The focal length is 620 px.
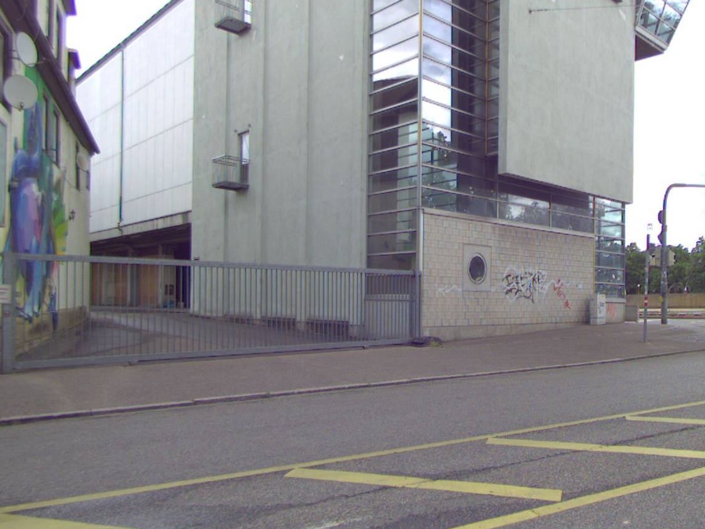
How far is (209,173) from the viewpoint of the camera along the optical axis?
76.9ft

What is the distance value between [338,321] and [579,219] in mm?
11990

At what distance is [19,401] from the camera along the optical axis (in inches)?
322

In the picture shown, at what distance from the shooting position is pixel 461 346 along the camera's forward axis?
15158mm

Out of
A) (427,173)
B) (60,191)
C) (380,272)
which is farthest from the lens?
(60,191)

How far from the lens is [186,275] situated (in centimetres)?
2466

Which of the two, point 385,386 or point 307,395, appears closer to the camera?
point 307,395

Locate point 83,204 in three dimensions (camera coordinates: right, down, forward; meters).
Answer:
(-14.83, -3.15, 36.63)

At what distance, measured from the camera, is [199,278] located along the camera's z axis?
78.2 feet

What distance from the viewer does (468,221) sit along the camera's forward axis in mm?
19683

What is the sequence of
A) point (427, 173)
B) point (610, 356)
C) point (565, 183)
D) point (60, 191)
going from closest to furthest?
point (610, 356), point (427, 173), point (565, 183), point (60, 191)

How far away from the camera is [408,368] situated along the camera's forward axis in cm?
1133

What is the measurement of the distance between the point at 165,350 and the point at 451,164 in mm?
10650

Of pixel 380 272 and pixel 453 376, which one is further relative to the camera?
pixel 380 272

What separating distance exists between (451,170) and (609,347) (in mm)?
7322

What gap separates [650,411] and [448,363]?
547 cm

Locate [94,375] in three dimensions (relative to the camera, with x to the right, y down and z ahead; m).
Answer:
(-3.95, 1.65, 10.03)

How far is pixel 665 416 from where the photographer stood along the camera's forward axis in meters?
6.65

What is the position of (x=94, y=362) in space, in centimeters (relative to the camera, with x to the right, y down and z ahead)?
(-444, 165, 1129)

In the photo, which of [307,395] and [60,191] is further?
[60,191]

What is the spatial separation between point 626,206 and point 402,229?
504 inches

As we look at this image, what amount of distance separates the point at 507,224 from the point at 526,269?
2.02 meters

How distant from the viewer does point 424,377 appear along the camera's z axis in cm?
1053
